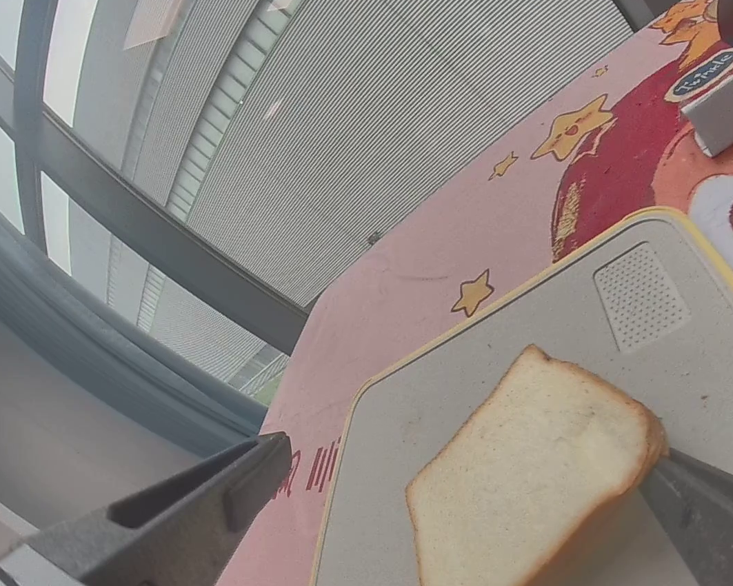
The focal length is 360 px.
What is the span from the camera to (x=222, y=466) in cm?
8.1

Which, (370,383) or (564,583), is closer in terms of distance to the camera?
(564,583)

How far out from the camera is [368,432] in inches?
9.09

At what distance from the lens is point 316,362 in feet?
1.390

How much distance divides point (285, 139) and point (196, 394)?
136.4 cm

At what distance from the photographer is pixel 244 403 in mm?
1764

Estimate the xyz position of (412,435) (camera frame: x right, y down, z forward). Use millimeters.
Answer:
(22, 78, 190)

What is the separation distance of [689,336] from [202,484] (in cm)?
14.3

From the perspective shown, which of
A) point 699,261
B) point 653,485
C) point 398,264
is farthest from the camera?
point 398,264

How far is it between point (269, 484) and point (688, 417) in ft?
0.395

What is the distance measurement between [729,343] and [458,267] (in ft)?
0.653

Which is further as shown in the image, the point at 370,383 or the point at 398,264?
the point at 398,264

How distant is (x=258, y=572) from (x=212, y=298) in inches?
44.22

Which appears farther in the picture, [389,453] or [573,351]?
[389,453]

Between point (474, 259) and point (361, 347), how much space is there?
0.139 metres

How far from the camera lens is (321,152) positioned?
33.04 inches

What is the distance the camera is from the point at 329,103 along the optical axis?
2.426 ft

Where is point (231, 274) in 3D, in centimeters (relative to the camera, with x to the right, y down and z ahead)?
(-50.4, -6.3, 133.7)

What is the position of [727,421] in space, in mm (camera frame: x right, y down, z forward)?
(95, 39, 63)

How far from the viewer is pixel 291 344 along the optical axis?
1368 millimetres

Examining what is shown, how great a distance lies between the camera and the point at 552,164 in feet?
0.758

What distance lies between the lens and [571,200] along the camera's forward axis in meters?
0.188

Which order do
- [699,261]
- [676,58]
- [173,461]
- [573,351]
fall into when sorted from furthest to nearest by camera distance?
[173,461]
[676,58]
[573,351]
[699,261]
